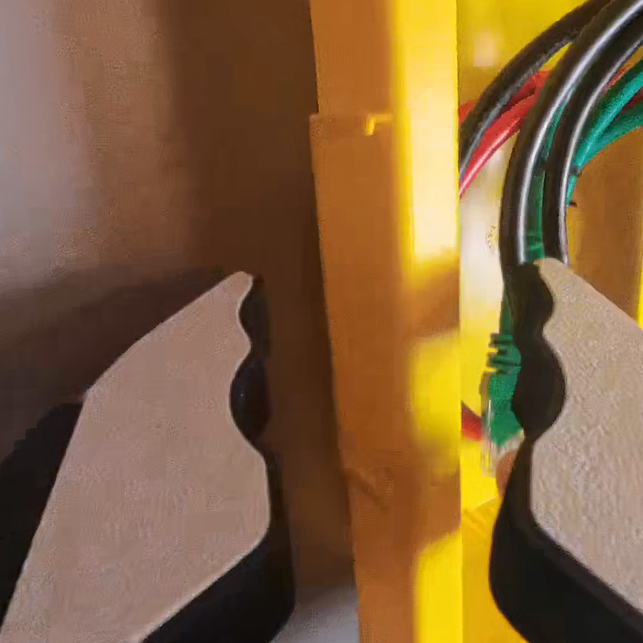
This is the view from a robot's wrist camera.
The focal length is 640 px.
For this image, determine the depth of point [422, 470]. 0.127 m
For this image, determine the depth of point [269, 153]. 0.151 m
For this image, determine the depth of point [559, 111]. 0.130 m
